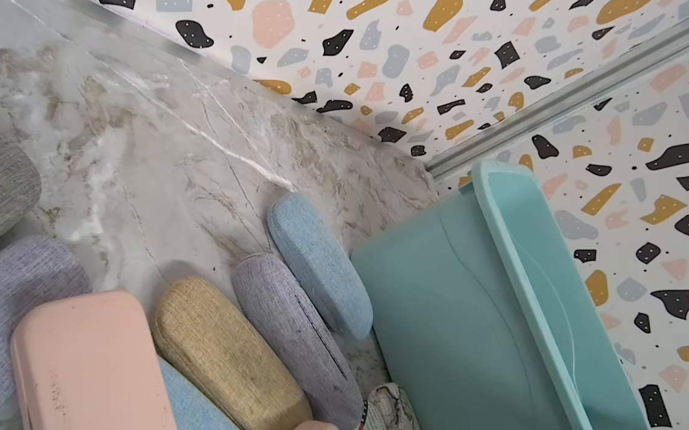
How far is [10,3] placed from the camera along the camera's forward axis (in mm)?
271

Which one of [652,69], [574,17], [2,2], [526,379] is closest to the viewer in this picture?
[2,2]

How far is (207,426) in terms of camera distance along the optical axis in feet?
0.828

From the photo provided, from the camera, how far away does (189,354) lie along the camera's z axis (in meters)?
0.267

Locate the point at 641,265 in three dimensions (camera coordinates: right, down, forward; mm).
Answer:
(406, 69, 699)

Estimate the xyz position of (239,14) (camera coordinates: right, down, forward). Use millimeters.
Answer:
(-115, -202, 433)

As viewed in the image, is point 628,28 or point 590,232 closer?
point 628,28

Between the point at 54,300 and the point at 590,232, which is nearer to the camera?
the point at 54,300

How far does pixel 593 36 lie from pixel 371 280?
0.449 metres

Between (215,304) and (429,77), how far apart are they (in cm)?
46.6

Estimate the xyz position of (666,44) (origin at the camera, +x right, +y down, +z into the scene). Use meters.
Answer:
(0.423, -0.218, 0.687)

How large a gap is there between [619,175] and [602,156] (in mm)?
35

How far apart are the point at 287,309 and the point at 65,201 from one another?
18.1 centimetres

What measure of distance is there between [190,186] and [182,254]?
64mm

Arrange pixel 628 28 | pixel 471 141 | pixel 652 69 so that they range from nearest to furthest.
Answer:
1. pixel 628 28
2. pixel 652 69
3. pixel 471 141

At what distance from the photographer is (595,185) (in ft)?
2.425

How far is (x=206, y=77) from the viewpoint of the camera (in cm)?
42.3

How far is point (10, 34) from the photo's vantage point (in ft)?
0.861

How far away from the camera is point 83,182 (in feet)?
0.890

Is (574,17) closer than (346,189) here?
No

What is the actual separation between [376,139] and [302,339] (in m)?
0.474

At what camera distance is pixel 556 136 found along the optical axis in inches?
30.52

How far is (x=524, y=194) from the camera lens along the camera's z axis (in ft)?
1.897
